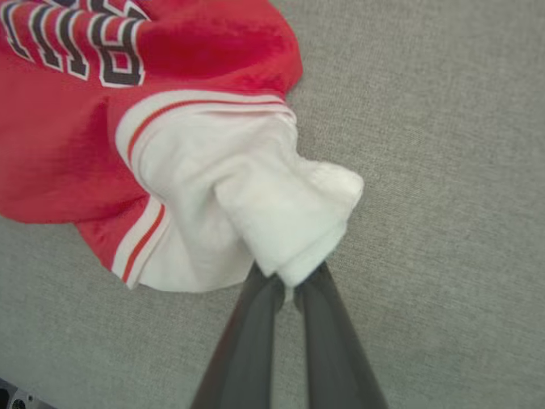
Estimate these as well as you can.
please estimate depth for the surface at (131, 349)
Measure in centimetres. 15.5 cm
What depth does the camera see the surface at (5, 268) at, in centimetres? 16.6 cm
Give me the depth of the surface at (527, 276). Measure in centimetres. 13.0 cm
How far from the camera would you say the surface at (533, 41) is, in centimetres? 13.7 cm
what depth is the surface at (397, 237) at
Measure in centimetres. 13.6 cm
